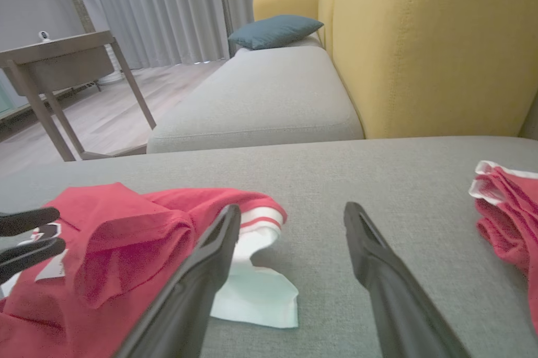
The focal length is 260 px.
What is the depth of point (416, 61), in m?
0.459
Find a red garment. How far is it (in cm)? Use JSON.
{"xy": [66, 317], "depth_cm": 17.4}
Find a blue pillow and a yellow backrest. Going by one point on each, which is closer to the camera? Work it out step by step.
Blue pillow: at (282, 30), depth ≈ 151.9 cm
Yellow backrest: at (442, 45), depth ≈ 43.5 cm
Depths: 43.5 < 151.9
Answer: yellow backrest
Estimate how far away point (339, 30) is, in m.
1.114
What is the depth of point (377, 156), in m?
0.382
